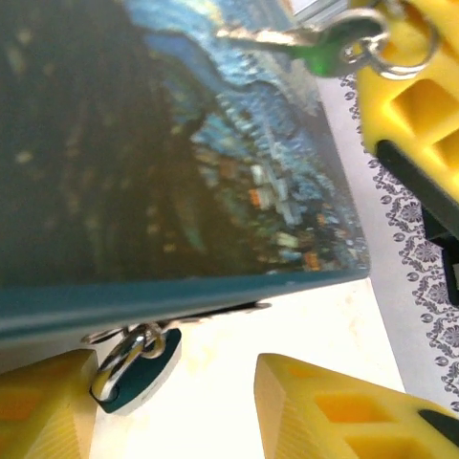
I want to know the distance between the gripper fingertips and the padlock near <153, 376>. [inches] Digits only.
0.4
